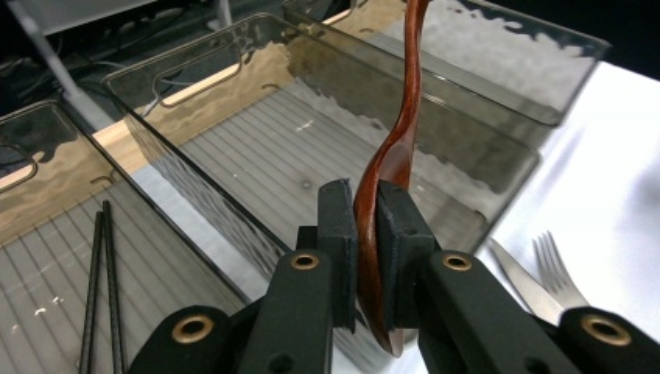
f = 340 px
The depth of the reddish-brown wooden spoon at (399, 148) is 0.120 m.
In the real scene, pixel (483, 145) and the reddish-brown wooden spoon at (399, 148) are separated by 0.136 m, point to point.
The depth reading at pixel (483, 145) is 0.229 m.
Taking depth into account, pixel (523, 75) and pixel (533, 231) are 0.183 m apart.
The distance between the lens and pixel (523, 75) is 0.353 m.
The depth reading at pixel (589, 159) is 0.309 m.
